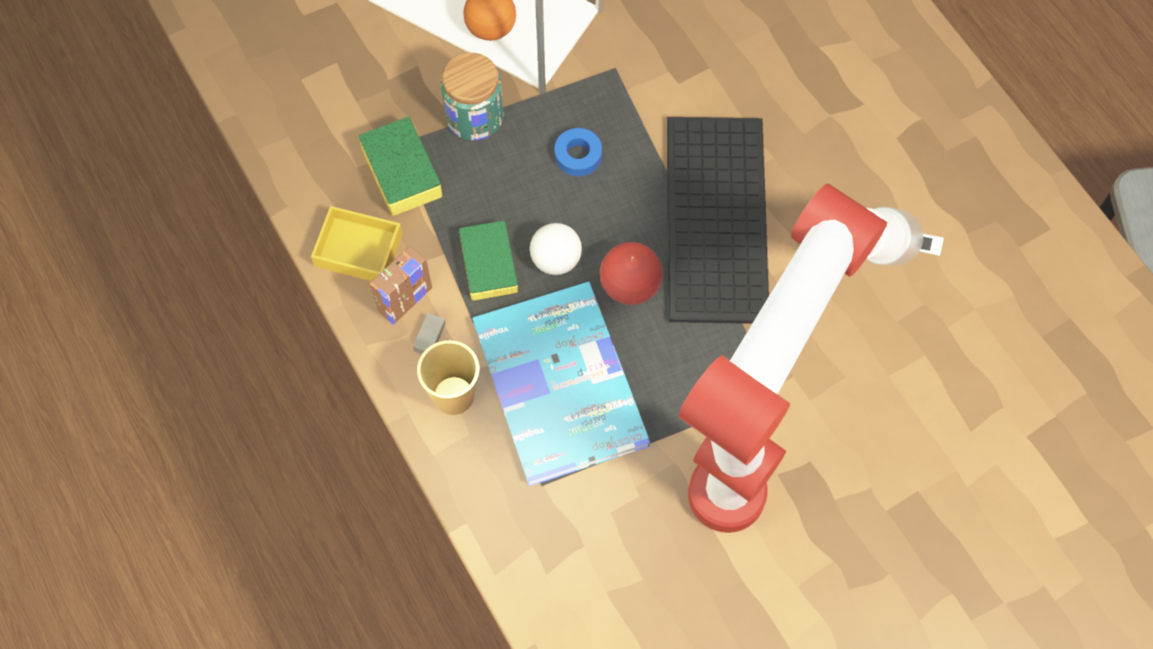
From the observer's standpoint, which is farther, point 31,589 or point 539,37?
point 31,589

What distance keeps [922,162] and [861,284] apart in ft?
0.677

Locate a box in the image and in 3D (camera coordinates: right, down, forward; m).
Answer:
[401,285], at (-0.218, -0.049, 1.864)

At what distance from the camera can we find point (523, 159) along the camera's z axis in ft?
6.647

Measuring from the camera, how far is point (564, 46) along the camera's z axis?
2.091m

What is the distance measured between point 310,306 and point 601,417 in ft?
3.539

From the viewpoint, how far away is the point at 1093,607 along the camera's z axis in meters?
1.791

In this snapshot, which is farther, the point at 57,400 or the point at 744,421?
the point at 57,400

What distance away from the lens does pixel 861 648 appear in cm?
177.1

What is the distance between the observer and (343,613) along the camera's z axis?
8.422ft

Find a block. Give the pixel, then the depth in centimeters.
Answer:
[429,333], 191.1 centimeters

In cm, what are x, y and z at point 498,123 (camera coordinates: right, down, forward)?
(-10.6, -27.3, 202.7)

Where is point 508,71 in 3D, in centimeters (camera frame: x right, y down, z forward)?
(-9.4, -35.1, 207.5)

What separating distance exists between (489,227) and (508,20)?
306mm

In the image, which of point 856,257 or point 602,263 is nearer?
point 856,257

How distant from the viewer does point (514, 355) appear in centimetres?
189.6

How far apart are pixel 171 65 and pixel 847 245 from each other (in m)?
1.834

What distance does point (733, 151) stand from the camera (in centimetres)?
201.2

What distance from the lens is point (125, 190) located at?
9.470ft
